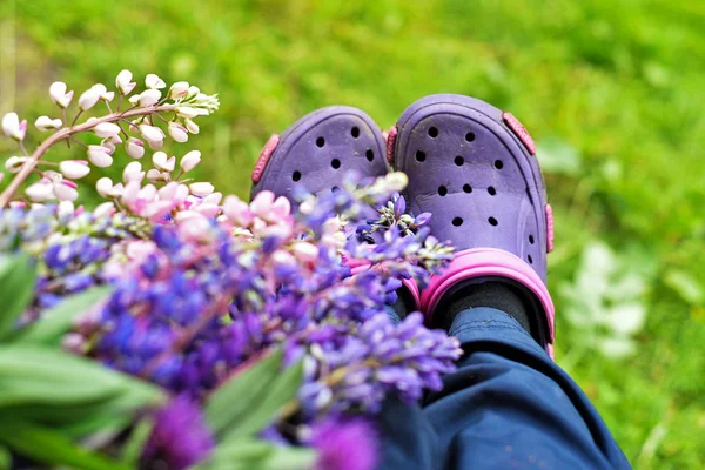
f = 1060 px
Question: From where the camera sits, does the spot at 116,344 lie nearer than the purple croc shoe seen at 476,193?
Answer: yep

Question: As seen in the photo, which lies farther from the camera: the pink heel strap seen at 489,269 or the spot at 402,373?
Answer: the pink heel strap seen at 489,269

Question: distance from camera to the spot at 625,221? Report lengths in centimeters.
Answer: roughly 77.2cm

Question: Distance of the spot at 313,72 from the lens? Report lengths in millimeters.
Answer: roughly 816mm

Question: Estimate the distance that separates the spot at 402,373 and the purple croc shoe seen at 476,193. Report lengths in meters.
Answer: roughly 0.242m

